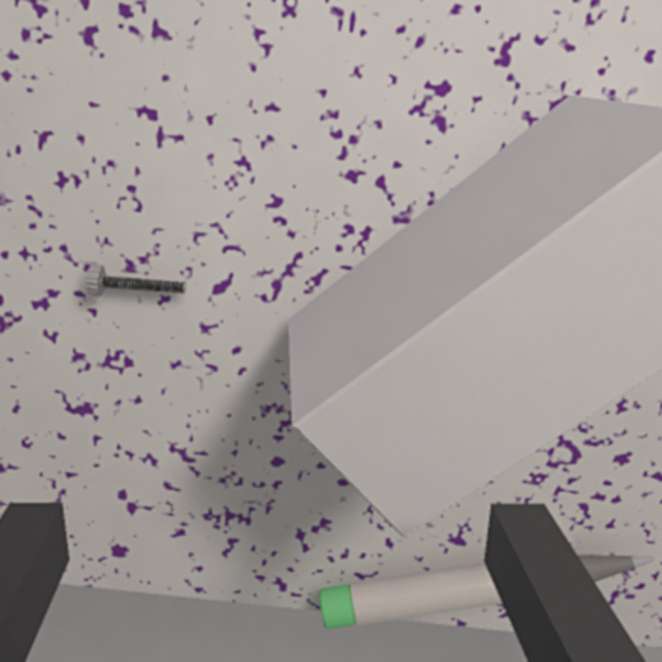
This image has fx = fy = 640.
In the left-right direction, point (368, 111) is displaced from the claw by 3.2 cm to the right.
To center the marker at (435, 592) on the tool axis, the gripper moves 7.0 cm to the right and 11.3 cm down.
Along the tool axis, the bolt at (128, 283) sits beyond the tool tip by 10.3 cm.
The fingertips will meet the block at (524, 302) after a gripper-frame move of 6.3 cm to the right, 4.5 cm up and 3.0 cm forward.
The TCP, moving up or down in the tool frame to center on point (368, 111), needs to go 9.0 cm up.
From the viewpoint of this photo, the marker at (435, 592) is 28.1 cm away.
